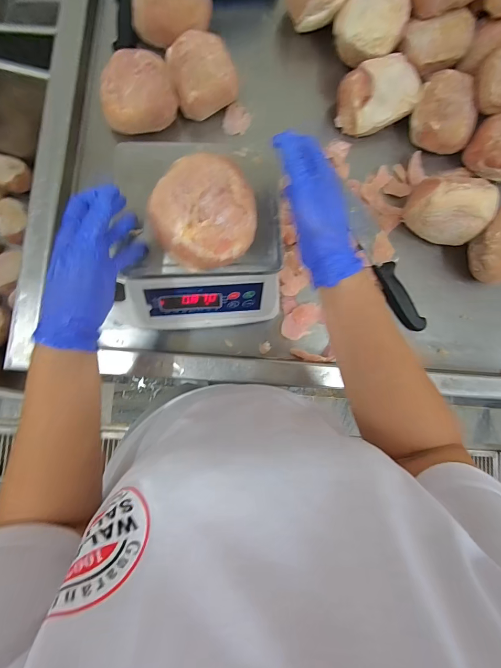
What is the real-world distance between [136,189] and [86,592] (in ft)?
1.256

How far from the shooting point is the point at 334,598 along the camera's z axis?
17.7 centimetres

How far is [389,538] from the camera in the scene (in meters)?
0.204

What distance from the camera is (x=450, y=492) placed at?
27.7 centimetres

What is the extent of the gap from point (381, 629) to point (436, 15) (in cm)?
82.5

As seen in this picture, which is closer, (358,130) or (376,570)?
(376,570)

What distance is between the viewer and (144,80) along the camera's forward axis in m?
0.470

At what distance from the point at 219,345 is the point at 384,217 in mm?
385

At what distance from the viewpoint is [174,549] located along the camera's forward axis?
0.208m

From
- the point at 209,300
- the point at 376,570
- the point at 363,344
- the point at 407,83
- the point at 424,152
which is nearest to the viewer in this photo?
the point at 376,570

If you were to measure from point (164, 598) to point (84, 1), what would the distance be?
0.791 metres

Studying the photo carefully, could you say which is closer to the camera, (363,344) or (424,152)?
(363,344)

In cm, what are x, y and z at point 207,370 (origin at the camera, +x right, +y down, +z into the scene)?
(-6.6, 5.1, 51.2)

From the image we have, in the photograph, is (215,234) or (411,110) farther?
(411,110)

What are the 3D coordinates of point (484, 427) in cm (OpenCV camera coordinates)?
(102.5, 39.7, 150.2)

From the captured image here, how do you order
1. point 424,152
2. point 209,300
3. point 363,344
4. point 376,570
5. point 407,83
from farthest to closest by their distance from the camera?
point 424,152 > point 407,83 > point 209,300 > point 363,344 > point 376,570

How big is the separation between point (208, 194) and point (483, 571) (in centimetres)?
34.8

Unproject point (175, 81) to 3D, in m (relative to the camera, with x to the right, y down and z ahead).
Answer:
(-0.123, -0.412, 0.507)

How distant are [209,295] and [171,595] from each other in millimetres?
349

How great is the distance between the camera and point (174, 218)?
0.321 metres

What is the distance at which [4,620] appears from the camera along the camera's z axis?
0.690ft

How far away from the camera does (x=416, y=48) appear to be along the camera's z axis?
55.7 cm

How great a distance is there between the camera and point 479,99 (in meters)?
0.570
